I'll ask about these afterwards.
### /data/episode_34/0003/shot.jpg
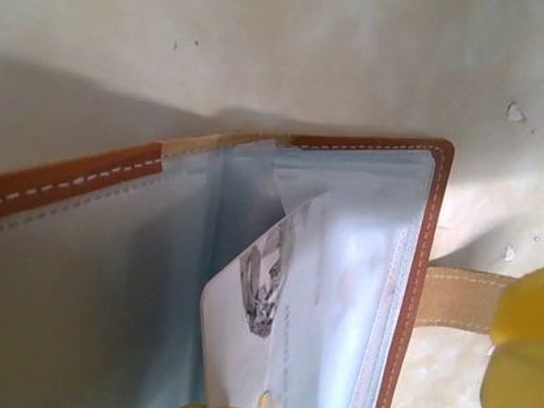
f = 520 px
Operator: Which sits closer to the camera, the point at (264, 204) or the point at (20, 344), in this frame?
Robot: point at (20, 344)
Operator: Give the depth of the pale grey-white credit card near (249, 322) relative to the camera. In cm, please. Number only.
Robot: 9.8
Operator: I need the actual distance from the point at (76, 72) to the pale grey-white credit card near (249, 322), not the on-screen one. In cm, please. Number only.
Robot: 5.7
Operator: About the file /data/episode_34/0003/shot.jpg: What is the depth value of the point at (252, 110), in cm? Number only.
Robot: 11.7
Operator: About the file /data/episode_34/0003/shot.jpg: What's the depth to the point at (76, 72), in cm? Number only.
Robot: 9.3
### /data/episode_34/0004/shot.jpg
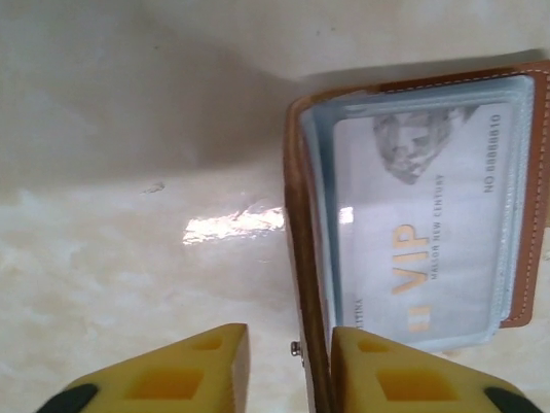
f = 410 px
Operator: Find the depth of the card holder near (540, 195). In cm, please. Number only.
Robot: 14.1
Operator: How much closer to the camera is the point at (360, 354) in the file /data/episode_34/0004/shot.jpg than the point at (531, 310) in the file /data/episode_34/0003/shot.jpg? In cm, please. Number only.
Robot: 3.6
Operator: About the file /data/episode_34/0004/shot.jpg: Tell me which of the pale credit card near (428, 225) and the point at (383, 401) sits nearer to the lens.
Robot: point at (383, 401)
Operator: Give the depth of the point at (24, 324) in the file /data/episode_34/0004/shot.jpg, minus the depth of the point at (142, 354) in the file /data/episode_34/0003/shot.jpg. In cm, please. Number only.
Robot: 4.8
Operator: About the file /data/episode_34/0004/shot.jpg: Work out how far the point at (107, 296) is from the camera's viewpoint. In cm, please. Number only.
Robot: 15.5
